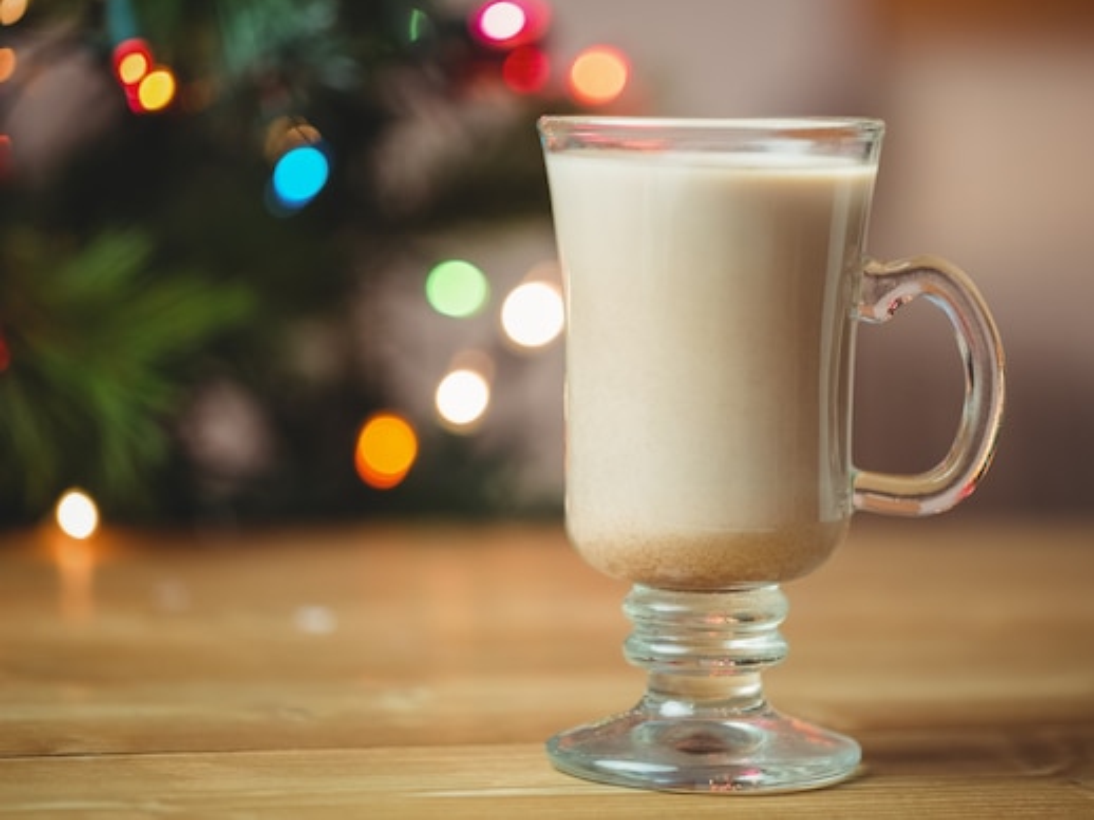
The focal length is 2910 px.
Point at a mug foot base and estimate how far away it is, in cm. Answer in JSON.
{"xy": [706, 753], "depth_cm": 65.4}
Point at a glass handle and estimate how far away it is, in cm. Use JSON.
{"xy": [976, 385], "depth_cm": 66.3}
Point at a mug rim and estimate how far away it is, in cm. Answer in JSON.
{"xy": [702, 127], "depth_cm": 63.4}
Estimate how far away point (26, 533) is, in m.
0.983
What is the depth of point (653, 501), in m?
0.643
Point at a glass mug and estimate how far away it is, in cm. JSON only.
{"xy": [729, 415], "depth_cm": 64.1}
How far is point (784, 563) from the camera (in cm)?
64.9
